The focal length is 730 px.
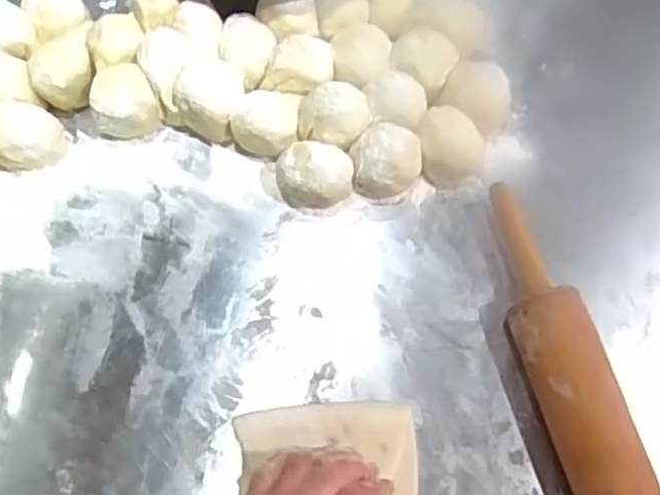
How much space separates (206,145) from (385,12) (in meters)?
0.184

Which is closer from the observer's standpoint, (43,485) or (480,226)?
(43,485)

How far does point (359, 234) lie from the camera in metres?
0.576

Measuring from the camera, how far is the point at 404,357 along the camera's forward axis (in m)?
0.548

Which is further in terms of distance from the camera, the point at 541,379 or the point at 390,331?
the point at 390,331

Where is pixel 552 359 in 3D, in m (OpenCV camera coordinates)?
(0.151, 0.076, 0.502)

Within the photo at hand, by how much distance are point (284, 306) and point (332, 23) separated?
23.2 cm

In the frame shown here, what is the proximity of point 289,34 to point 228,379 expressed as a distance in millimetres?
274

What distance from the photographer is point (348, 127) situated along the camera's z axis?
55.7 cm

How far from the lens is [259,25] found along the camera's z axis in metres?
0.587

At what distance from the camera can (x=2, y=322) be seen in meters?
0.552

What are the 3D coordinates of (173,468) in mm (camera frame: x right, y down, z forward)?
(-111, 157, 516)

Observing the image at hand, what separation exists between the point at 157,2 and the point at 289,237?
21.8 cm

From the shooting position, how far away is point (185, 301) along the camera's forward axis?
0.557 m

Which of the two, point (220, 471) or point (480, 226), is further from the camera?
point (480, 226)

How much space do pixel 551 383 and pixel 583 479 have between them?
0.063m

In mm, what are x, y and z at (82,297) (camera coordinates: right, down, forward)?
(-191, 39, 558)

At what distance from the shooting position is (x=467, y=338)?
55.4 centimetres

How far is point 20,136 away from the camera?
55.2 cm

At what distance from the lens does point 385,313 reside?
22.03 inches

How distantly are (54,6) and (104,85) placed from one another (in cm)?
8.6
